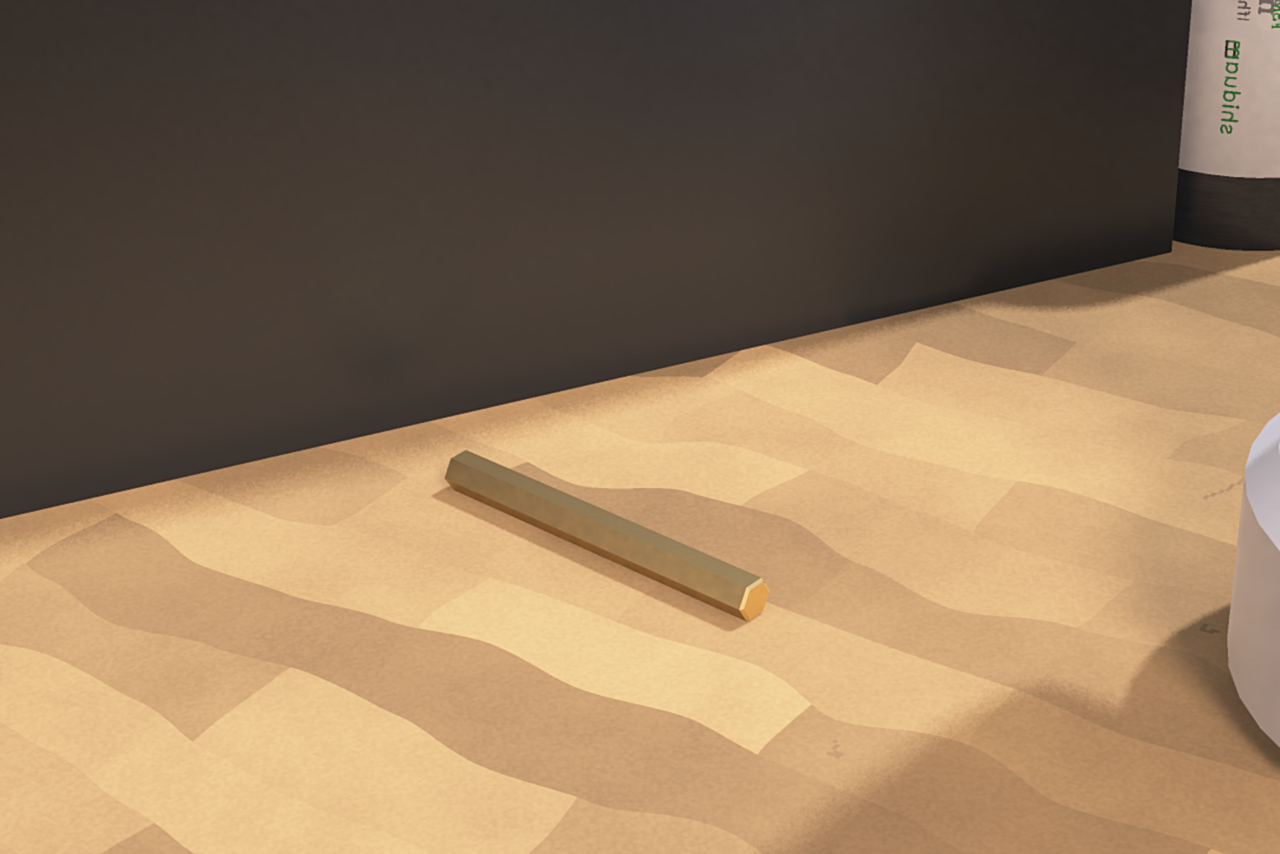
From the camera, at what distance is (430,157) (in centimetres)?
37.3

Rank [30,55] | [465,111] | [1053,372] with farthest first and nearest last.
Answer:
[1053,372]
[465,111]
[30,55]

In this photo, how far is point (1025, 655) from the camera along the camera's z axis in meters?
0.328

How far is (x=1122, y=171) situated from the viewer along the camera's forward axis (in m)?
0.430

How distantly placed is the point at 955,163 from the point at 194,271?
136mm

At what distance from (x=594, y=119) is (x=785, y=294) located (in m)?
0.052

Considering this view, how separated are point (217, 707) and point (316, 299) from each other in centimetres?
7.9

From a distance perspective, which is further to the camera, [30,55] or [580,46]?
[580,46]

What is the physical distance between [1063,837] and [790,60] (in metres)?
0.153

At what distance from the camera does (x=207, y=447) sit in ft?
1.247

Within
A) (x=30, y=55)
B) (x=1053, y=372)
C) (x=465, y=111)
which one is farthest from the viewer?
(x=1053, y=372)

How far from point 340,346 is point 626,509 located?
5.6 centimetres

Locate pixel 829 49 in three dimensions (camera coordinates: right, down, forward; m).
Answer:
(0.032, -0.064, 0.394)

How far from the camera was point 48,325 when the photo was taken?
1.181 ft

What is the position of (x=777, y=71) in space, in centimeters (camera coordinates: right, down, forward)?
(2.3, -6.0, 39.2)

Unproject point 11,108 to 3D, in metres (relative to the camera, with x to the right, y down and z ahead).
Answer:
(-0.092, -0.047, 0.343)

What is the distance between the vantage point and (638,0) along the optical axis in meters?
0.376

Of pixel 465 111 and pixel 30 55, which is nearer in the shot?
pixel 30 55

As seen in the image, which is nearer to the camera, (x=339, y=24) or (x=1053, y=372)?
(x=339, y=24)

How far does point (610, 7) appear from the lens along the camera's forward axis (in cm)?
37.4

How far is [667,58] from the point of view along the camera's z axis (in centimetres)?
38.2

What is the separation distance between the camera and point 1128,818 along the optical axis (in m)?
0.296

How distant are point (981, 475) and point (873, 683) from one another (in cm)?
6.0
